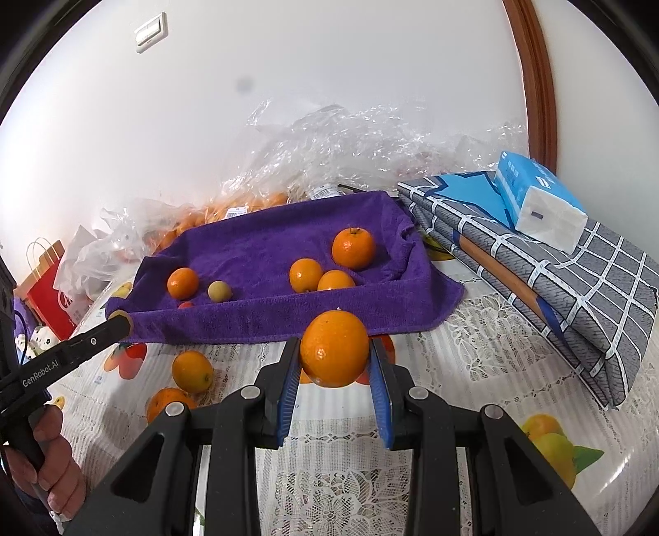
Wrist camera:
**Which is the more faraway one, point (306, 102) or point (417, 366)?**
point (306, 102)

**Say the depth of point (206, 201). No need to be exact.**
48 centimeters

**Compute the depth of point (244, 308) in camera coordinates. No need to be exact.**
19 centimeters

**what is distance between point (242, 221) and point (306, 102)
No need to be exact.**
26 centimeters

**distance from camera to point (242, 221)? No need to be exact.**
36 centimeters

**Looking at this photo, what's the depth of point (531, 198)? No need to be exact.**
18 centimeters

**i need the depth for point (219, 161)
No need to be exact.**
44 centimeters

